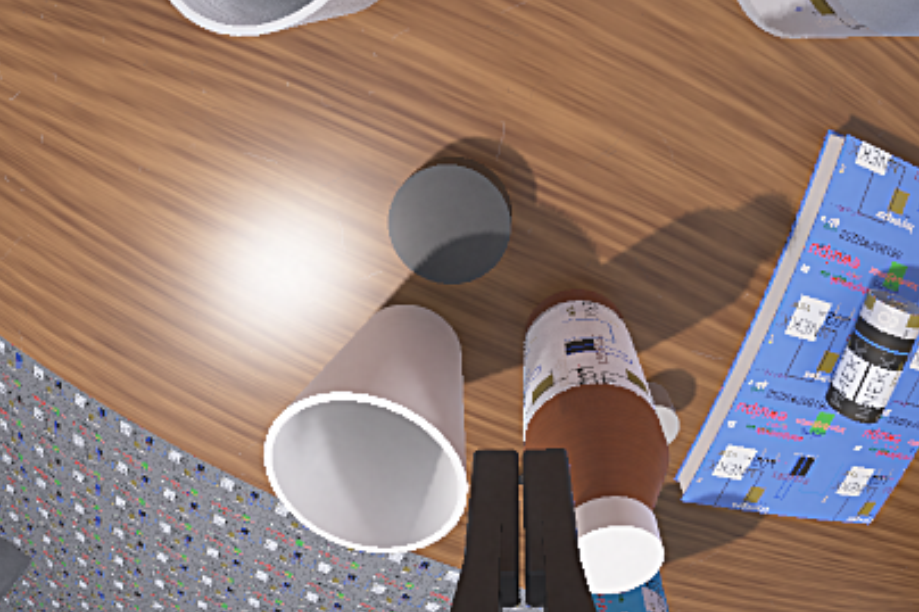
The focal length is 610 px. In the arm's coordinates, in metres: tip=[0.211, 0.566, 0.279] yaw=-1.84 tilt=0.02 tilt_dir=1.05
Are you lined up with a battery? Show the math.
Battery: pixel (874, 356)
Where the gripper would land: (523, 197)
Error right in the picture ≈ 0.168 m
Error up in the picture ≈ -0.067 m
Picture right, in the arm's axes = (cos(yaw), sin(yaw)) = (cos(-1.84), sin(-1.84)) = (-0.266, -0.964)
Picture up, in the arm's axes = (-sin(yaw), cos(yaw)) = (0.964, -0.266)
Move = error right × picture right + error up × picture up = 0.168 × (-0.266, -0.964) + (-0.067) × (0.964, -0.266) = (-0.109, -0.144) m
Goal = tip + move = (0.211, 0.566) + (-0.109, -0.144) = (0.102, 0.422) m
Length of the move = √((-0.109)² + (-0.144)²) = 0.181 m
Lined up (within 0.02 m)? 0.181 ≥ 0.02, so no
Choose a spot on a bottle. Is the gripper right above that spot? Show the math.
Bottle: pixel (597, 431)
Where the gripper would land: (523, 197)
Error right in the picture ≈ 0.023 m
Error up in the picture ≈ -0.050 m
Picture right, in the arm's axes = (cos(yaw), sin(yaw)) = (cos(-1.84), sin(-1.84)) = (-0.266, -0.964)
Picture up, in the arm's axes = (-sin(yaw), cos(yaw)) = (0.964, -0.266)
Move = error right × picture right + error up × picture up = 0.023 × (-0.266, -0.964) + (-0.050) × (0.964, -0.266) = (-0.054, -0.009) m
Goal = tip + move = (0.211, 0.566) + (-0.054, -0.009) = (0.157, 0.557) m
Length of the move = √((-0.054)² + (-0.009)²) = 0.055 m
Lined up (within 0.02 m)? 0.055 ≥ 0.02, so no
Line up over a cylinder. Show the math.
Cylinder: pixel (451, 221)
Where the gripper would land: (523, 197)
Error right in the picture ≈ -0.031 m
Error up in the picture ≈ -0.004 m
Picture right, in the arm's axes = (cos(yaw), sin(yaw)) = (cos(-1.84), sin(-1.84)) = (-0.266, -0.964)
Picture up, in the arm's axes = (-sin(yaw), cos(yaw)) = (0.964, -0.266)
Move = error right × picture right + error up × picture up = -0.031 × (-0.266, -0.964) + (-0.004) × (0.964, -0.266) = (0.004, 0.031) m
Goal = tip + move = (0.211, 0.566) + (0.004, 0.031) = (0.215, 0.597) m
Length of the move = √(0.004² + 0.031²) = 0.031 m
Already lined up (within 0.02 m)? 0.031 ≥ 0.02, so no
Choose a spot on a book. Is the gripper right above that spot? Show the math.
Book: pixel (813, 324)
Where the gripper would land: (523, 197)
Error right in the picture ≈ 0.146 m
Error up in the picture ≈ -0.061 m
Picture right, in the arm's axes = (cos(yaw), sin(yaw)) = (cos(-1.84), sin(-1.84)) = (-0.266, -0.964)
Picture up, in the arm's axes = (-sin(yaw), cos(yaw)) = (0.964, -0.266)
Move = error right × picture right + error up × picture up = 0.146 × (-0.266, -0.964) + (-0.061) × (0.964, -0.266) = (-0.098, -0.125) m
Goal = tip + move = (0.211, 0.566) + (-0.098, -0.125) = (0.113, 0.441) m
Length of the move = √((-0.098)² + (-0.125)²) = 0.159 m
Lined up (within 0.02 m)? 0.159 ≥ 0.02, so no
